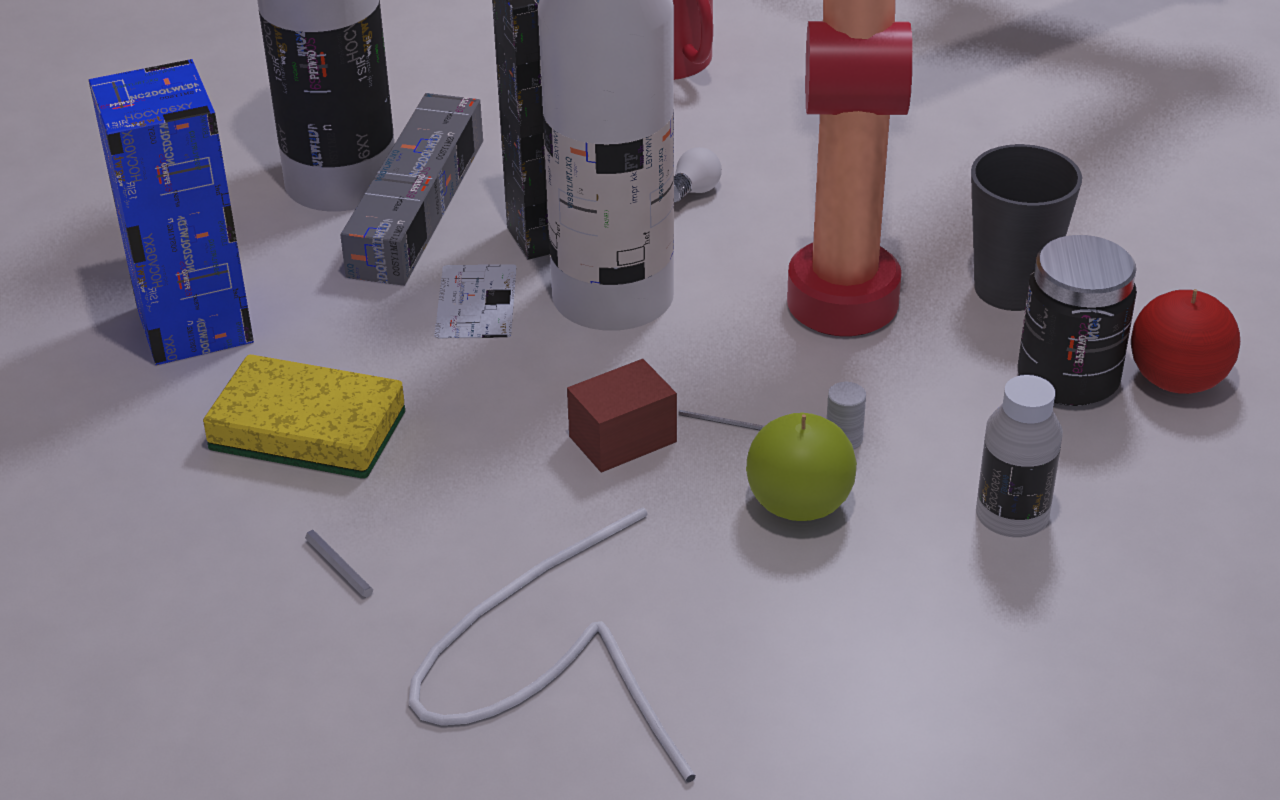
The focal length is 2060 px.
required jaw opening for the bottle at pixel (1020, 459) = 5 centimeters
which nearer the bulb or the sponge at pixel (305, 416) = the sponge
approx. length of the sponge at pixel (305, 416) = 12 centimeters
